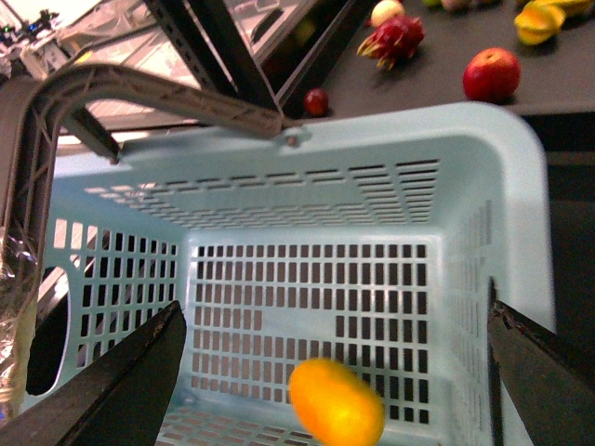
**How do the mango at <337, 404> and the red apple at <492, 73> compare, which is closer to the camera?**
mango

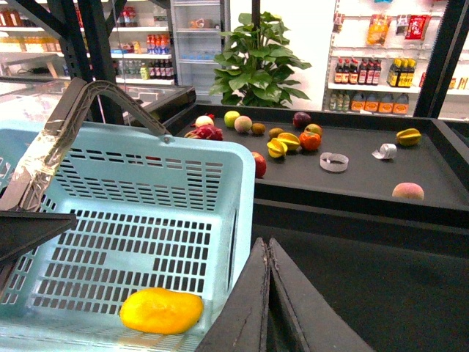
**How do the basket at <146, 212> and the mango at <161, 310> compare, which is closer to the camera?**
mango

